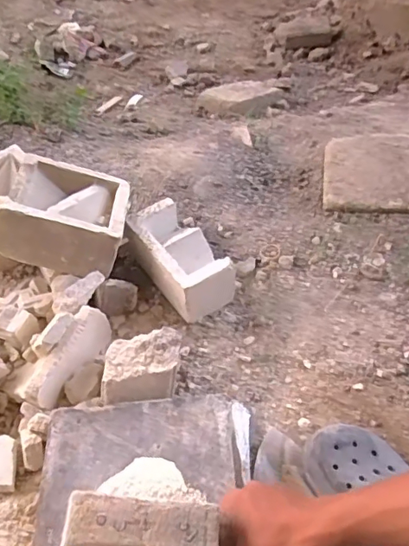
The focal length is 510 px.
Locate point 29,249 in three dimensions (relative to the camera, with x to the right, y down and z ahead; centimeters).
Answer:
(-28.9, -3.9, 83.9)

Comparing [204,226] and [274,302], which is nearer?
[274,302]

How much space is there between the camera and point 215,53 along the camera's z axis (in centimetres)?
191.1

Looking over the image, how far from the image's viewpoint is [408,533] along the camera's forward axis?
409 millimetres

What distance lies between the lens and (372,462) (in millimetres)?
647

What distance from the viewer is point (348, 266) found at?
0.917 m

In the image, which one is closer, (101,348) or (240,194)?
(101,348)

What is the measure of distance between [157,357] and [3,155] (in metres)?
0.583

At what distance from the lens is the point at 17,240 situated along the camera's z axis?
82.4 cm

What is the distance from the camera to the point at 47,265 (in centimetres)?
85.9

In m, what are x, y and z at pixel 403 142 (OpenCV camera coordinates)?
(0.390, -0.257, 1.019)

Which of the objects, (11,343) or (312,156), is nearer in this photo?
(11,343)

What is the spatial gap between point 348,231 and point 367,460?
0.440 meters

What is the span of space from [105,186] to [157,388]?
41.1cm

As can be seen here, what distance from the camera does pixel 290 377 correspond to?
0.801 metres

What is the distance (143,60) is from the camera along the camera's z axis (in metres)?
1.905

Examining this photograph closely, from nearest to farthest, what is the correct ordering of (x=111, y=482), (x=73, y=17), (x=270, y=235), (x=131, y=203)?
1. (x=111, y=482)
2. (x=270, y=235)
3. (x=131, y=203)
4. (x=73, y=17)

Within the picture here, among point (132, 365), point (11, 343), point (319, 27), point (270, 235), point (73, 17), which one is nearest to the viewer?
point (132, 365)

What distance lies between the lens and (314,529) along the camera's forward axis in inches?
17.76

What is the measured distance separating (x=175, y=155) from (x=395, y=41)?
979 mm

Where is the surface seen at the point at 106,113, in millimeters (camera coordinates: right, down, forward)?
(-308, -501, 1591)

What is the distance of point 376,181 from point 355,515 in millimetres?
690

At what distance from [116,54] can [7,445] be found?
163.6 cm
